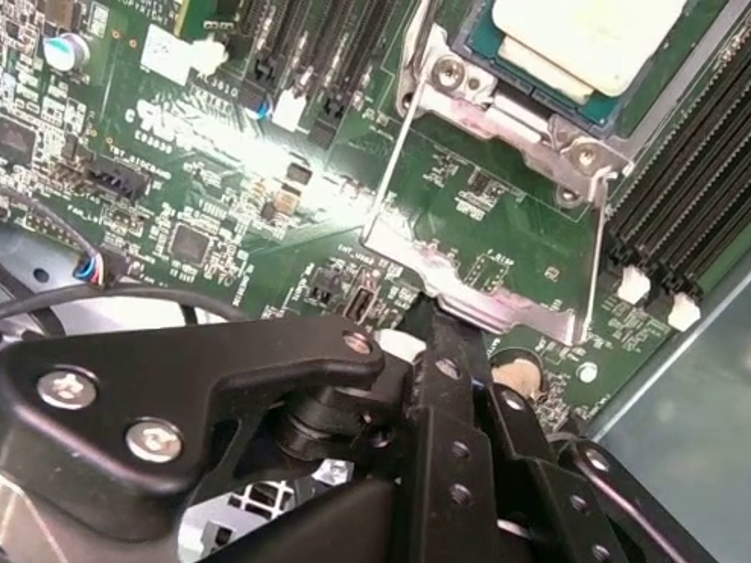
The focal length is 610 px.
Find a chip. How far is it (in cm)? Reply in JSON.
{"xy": [15, 140], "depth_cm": 18.2}
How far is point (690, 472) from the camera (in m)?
0.223
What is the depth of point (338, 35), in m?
0.162
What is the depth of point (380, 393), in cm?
11.5
